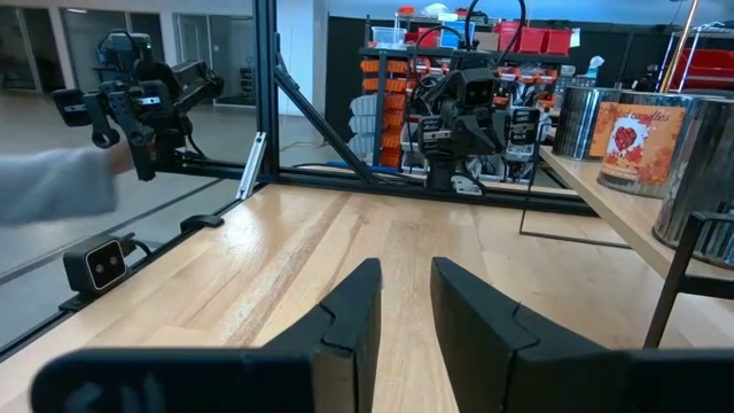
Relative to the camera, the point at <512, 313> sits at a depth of seven centimetres.
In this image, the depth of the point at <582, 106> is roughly forty-five centimetres.
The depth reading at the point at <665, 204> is twenty-four centimetres.
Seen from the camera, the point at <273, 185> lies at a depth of seventy-nine centimetres.
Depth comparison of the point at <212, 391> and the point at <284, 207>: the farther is the point at <284, 207>.
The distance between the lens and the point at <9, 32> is four hundred seventeen centimetres.
